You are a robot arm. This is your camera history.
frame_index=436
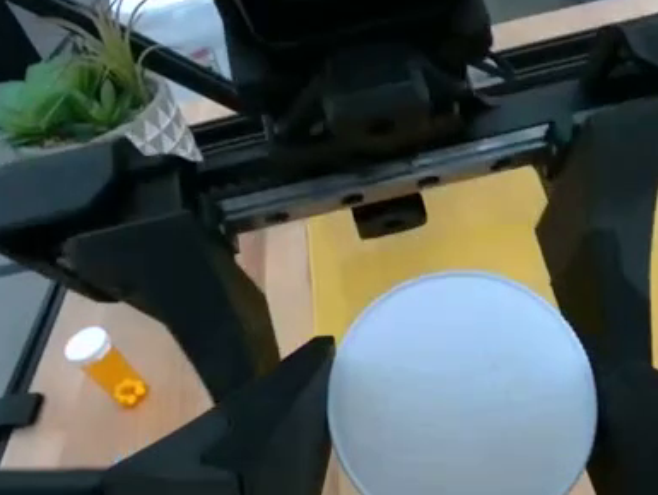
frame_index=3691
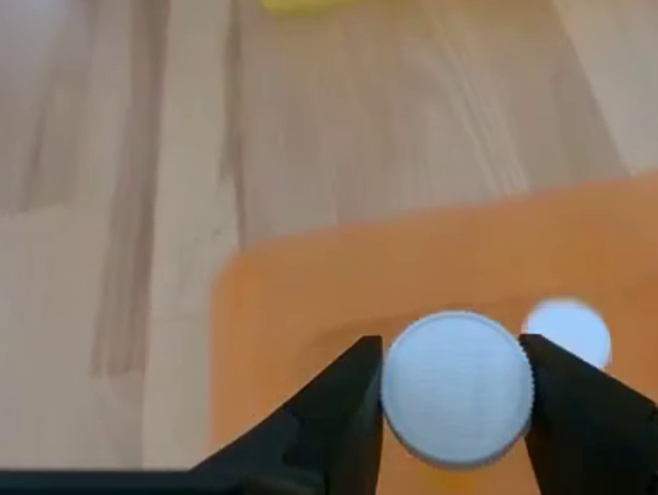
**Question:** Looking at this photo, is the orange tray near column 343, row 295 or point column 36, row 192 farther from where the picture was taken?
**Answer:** Point column 36, row 192

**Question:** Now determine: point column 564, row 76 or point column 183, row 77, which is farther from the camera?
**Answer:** Point column 183, row 77

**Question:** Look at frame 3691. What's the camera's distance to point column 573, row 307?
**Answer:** ~162 mm

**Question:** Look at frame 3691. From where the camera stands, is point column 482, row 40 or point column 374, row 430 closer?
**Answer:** Point column 374, row 430

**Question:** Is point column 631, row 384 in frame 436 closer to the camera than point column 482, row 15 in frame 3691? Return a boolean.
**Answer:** True

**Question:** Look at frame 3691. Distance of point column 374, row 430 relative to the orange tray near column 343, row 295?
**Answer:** ~162 mm

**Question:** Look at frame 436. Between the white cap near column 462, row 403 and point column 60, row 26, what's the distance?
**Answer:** ~532 mm

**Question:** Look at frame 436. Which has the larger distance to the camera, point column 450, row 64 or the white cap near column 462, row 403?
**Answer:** Point column 450, row 64

